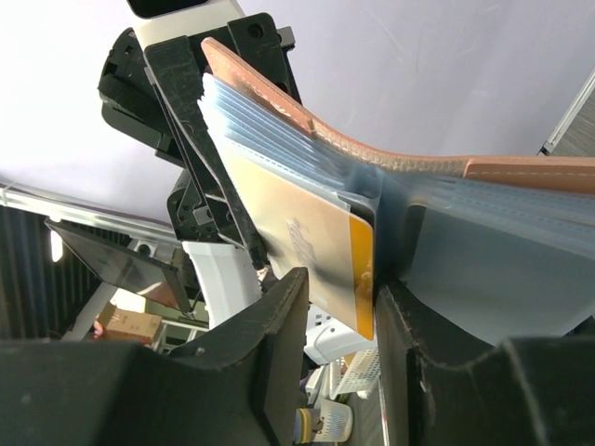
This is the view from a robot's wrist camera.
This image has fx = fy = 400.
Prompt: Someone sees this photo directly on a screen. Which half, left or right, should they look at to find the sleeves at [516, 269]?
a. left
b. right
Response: b.

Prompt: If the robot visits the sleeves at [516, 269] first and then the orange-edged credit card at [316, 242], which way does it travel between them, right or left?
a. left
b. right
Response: a.

